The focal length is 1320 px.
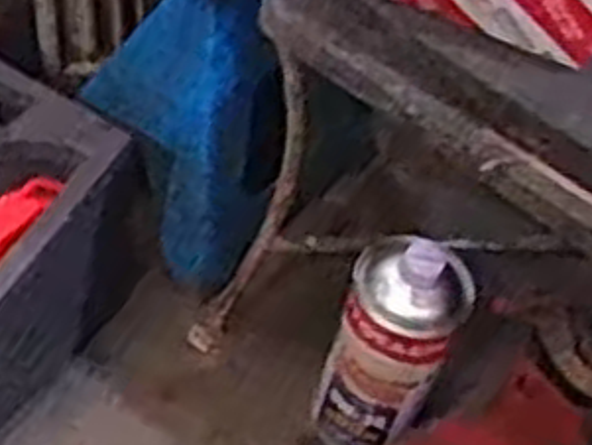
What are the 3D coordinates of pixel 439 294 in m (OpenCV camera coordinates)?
(0.097, 0.049, 0.922)

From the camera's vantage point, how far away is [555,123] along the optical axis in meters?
0.765

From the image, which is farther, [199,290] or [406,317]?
[199,290]

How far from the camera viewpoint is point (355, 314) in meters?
0.954

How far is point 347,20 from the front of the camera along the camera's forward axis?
792mm

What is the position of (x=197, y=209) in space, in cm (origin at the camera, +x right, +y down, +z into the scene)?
(-8.3, -1.1, 111.1)

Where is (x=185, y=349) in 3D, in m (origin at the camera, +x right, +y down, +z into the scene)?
(-0.092, 0.106, 1.103)

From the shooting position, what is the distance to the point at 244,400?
1.101m

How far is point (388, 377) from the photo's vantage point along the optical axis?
0.981m

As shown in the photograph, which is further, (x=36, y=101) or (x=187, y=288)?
(x=187, y=288)

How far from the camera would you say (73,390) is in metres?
1.041

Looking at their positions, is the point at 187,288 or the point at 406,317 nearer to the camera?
the point at 406,317

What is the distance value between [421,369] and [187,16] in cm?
32.2

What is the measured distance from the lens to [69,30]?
3.762 ft

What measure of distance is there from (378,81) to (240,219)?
350mm

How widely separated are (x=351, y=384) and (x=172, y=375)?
6.51 inches

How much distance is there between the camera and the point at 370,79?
79.7cm

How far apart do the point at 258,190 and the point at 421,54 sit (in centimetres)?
35.0

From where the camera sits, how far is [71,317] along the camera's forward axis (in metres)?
1.061

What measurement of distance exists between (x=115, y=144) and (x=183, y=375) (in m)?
0.235

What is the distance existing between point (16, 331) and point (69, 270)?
0.069 m
